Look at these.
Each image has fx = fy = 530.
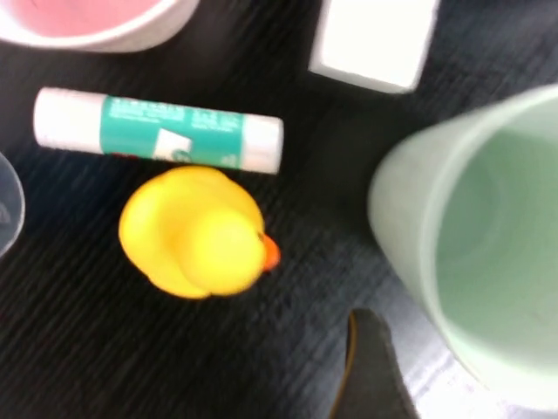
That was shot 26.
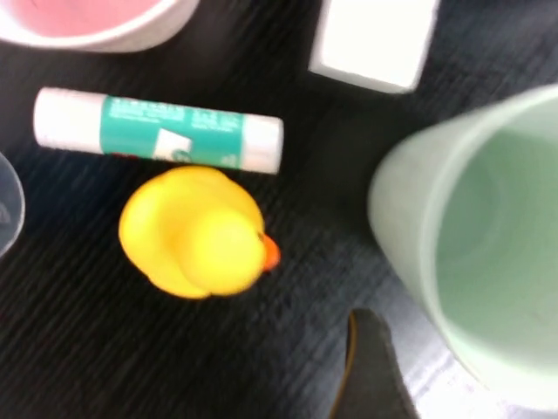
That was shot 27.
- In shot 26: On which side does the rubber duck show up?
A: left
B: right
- A: left
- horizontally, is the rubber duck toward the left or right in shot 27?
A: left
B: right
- A: left
